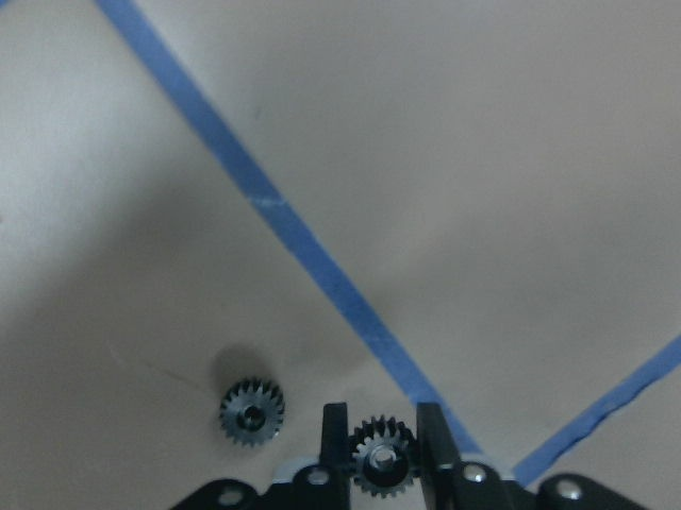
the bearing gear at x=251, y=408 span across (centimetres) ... 2.1
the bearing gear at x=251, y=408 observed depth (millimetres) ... 169
